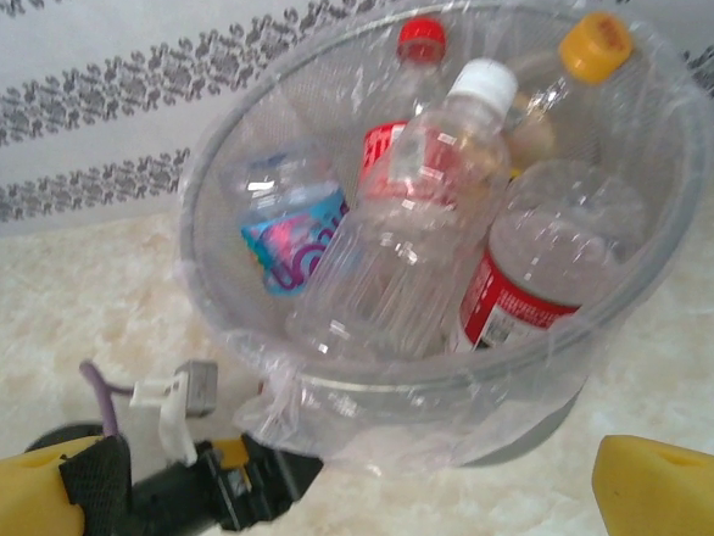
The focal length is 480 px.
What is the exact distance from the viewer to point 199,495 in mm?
335

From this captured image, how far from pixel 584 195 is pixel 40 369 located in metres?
0.691

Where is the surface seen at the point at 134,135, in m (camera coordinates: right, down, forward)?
(-0.283, -0.168, 0.610)

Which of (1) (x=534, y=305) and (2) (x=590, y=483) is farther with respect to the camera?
(2) (x=590, y=483)

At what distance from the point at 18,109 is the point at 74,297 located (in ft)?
0.852

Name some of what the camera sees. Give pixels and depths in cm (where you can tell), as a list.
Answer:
- red label (508,301): 21.8 cm
- clear bag liner (368,408)
- orange-capped bottle (596,45): 23.2 cm
- red-capped bottle (423,37): 30.5 cm
- white cap (486,84): 23.3 cm

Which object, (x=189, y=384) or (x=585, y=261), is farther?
(x=189, y=384)

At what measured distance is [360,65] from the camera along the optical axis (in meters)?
0.339

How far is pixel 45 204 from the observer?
736 mm

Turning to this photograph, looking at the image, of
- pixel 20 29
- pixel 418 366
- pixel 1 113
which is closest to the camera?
pixel 418 366

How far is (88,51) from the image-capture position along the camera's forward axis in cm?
51.4

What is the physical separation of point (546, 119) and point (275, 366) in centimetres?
25.2

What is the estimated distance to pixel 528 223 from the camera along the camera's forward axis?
216 millimetres

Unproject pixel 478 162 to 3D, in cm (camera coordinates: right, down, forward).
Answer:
(6.0, -5.2, 23.8)

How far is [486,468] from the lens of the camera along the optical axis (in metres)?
0.410

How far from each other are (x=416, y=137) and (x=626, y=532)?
20.0 centimetres

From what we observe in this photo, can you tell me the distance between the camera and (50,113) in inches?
23.21

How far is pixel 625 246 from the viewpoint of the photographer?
0.654ft
